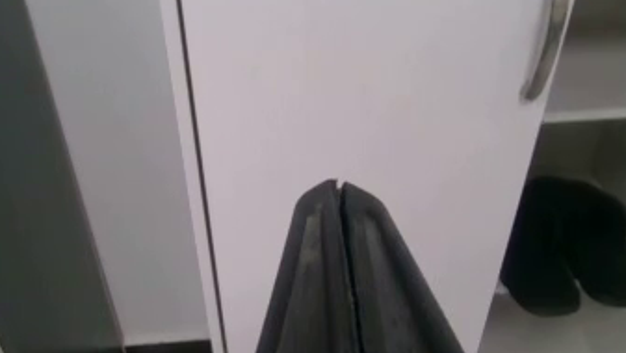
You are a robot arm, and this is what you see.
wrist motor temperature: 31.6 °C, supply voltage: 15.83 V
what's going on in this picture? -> a dark gripper is pointed at a white cabinet door, with shelves and some dark footwear off to the right.
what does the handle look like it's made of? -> metal, by the look of it
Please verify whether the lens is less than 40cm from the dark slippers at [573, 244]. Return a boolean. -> false
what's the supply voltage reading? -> the supply voltage is 15.83 V.
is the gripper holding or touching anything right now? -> no, nothing
